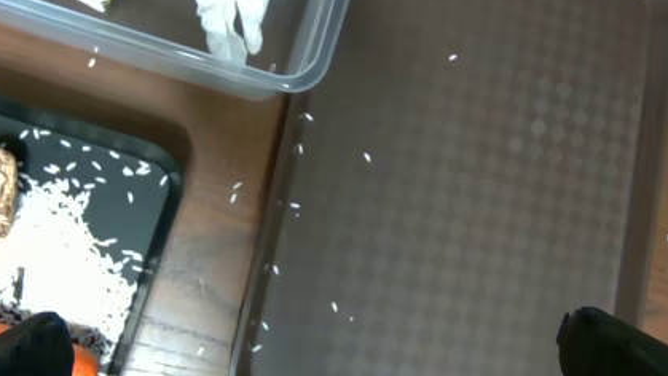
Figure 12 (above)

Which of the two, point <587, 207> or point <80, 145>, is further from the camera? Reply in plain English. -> Point <587, 207> is deeper.
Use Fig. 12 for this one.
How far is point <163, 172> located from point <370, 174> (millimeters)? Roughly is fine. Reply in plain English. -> roughly 140mm
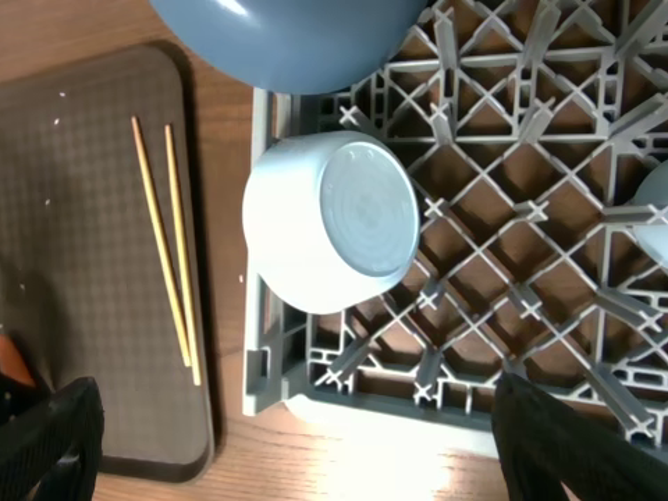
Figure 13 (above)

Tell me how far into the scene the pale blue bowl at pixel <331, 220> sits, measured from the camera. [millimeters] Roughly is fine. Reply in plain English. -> Its depth is about 247mm.
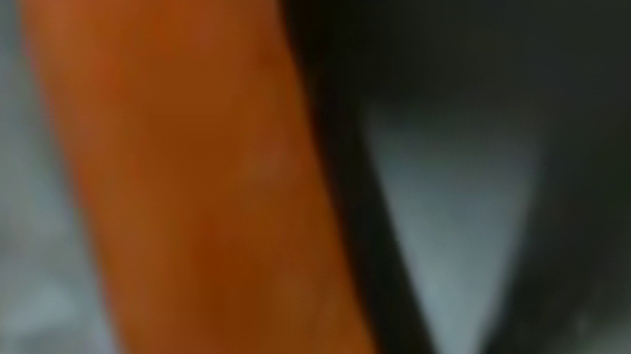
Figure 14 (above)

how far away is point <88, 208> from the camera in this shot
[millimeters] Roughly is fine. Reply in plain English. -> About 72mm.
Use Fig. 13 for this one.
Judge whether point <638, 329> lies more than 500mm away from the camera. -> No.
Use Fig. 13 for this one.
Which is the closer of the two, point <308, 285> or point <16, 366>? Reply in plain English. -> Point <308, 285>, by the look of it.
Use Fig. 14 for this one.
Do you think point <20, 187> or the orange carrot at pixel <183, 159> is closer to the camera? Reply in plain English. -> Closer: the orange carrot at pixel <183, 159>
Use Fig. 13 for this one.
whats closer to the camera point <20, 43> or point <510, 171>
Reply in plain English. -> I'd say point <510, 171>.
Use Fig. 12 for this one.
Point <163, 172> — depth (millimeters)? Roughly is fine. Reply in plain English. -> That's 330mm.
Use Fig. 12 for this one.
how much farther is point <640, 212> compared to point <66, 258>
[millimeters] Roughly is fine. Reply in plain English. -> By about 106mm.
